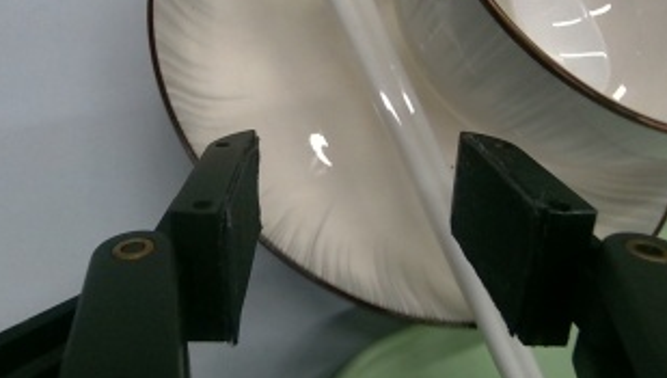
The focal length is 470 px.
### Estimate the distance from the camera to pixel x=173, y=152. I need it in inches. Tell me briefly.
Approximately 5.8 inches.

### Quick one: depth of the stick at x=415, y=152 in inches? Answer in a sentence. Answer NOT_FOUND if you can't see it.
I'd estimate 5.9 inches.

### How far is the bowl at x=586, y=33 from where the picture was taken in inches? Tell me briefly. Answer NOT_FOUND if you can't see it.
About 6.6 inches from the camera.

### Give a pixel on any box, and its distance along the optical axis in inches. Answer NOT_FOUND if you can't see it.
NOT_FOUND

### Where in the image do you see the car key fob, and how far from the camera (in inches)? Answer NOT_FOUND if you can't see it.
NOT_FOUND

